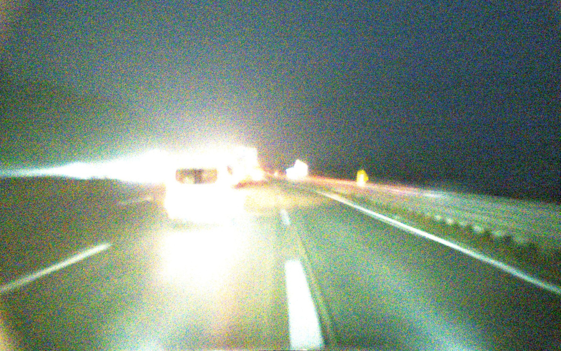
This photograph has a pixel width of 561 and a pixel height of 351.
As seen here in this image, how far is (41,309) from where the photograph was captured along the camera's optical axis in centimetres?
530

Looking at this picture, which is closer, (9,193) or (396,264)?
(396,264)

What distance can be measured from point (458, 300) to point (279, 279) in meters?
2.46

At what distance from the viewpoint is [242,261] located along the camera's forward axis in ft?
27.1

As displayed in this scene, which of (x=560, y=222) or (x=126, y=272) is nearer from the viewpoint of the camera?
(x=126, y=272)

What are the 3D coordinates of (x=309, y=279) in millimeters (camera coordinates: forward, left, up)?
(6941, -359, -1493)

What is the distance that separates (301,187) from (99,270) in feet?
232

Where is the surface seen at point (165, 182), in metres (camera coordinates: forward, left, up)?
(11.27, 2.85, -0.22)

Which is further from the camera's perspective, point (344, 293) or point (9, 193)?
point (9, 193)

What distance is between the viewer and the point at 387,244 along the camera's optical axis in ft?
34.6

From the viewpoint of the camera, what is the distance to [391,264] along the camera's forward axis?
821 centimetres

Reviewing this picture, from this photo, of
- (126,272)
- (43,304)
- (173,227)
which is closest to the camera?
(43,304)

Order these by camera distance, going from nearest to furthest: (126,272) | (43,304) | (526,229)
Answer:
1. (43,304)
2. (126,272)
3. (526,229)

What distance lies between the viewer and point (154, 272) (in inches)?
288

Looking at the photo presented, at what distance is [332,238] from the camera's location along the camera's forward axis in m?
11.2

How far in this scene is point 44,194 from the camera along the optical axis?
82.1ft

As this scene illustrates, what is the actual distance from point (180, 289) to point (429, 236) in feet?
26.6

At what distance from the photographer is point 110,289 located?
6220mm

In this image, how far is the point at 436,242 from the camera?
39.1ft

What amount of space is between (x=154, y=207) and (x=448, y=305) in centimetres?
752

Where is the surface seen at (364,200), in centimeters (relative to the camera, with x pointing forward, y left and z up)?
(2415, -404, -138)

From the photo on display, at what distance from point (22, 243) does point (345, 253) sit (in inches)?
264

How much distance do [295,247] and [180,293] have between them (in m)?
4.10
